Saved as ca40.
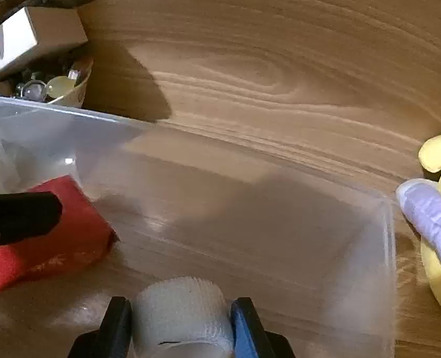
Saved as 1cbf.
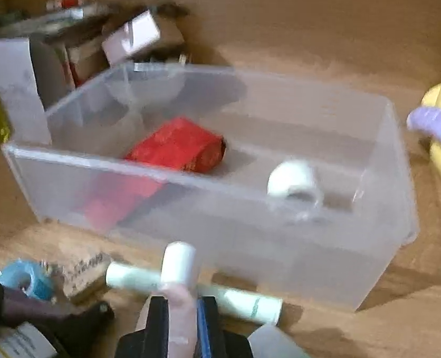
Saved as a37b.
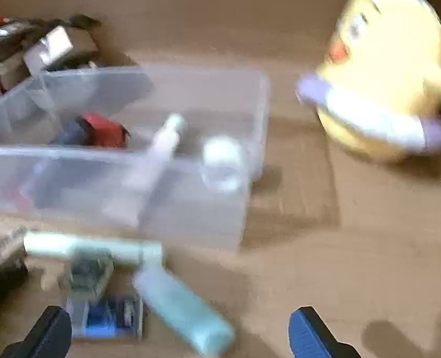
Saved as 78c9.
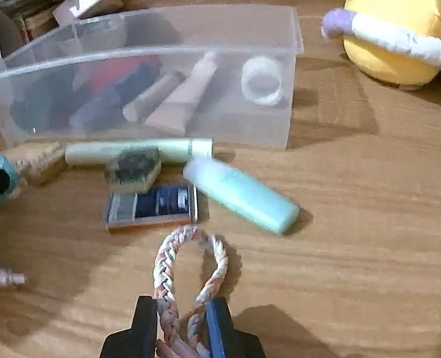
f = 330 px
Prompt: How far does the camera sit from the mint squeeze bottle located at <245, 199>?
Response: 17.0 cm.

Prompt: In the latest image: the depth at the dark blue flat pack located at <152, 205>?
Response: 17.7 cm.

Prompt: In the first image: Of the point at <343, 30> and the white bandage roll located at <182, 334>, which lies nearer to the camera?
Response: The white bandage roll located at <182, 334>.

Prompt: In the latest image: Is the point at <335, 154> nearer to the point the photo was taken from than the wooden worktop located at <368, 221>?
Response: No.

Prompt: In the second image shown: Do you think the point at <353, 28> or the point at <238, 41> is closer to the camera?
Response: The point at <353, 28>.

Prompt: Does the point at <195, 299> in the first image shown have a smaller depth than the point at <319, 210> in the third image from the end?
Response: Yes.

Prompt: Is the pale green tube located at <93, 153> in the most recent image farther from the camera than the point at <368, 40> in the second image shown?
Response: No.

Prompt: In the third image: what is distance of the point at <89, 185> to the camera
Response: 20.4 cm.

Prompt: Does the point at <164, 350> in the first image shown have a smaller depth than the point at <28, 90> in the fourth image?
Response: Yes.

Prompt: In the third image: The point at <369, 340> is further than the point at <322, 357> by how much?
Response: 8.9 cm.

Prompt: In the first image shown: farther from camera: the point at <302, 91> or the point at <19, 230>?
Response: The point at <302, 91>.

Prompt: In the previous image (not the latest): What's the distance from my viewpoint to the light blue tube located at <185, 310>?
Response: 17.0 cm.

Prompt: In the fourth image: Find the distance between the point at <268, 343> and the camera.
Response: 12.1 cm.

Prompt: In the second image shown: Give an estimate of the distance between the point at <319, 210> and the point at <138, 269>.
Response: 11.4 cm.

